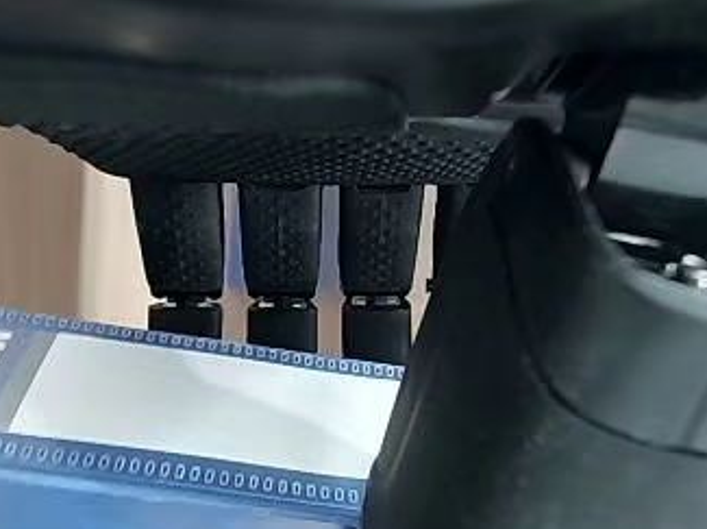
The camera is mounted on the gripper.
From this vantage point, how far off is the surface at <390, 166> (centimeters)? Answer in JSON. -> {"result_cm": 11.7}
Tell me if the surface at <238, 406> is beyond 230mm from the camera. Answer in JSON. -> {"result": false}
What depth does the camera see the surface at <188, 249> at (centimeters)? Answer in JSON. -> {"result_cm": 14.6}
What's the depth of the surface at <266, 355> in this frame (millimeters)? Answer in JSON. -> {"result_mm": 129}
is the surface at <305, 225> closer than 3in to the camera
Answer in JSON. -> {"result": false}
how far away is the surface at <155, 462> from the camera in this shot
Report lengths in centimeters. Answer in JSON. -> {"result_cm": 10.9}
